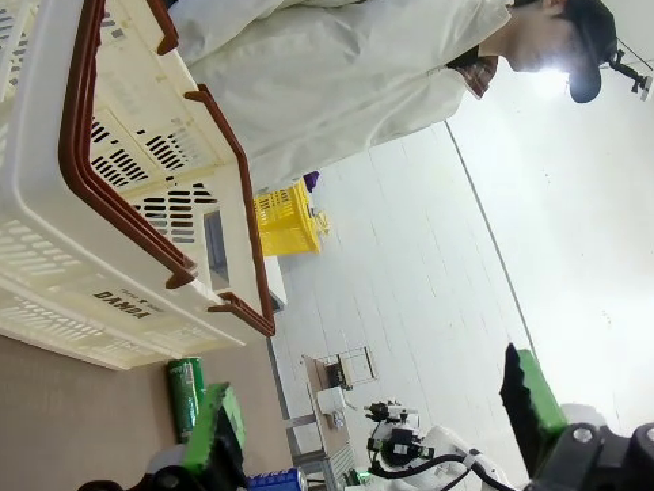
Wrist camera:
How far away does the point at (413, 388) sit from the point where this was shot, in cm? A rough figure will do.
426
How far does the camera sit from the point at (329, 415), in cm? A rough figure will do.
277
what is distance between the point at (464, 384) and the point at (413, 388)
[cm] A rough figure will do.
47
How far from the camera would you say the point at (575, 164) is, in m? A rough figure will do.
4.48
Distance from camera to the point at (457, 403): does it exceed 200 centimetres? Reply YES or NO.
YES.
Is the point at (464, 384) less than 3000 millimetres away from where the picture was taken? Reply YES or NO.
NO.
